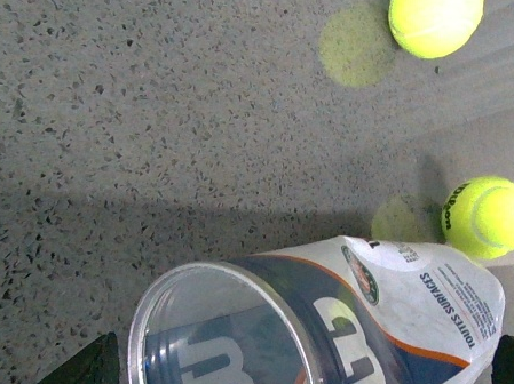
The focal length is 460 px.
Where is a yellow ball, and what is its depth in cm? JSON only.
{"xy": [436, 12], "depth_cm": 31.8}
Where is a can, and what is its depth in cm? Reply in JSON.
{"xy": [340, 322], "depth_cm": 13.5}
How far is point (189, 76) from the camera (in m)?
0.19
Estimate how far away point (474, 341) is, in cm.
21.4
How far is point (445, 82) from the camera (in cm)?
46.4
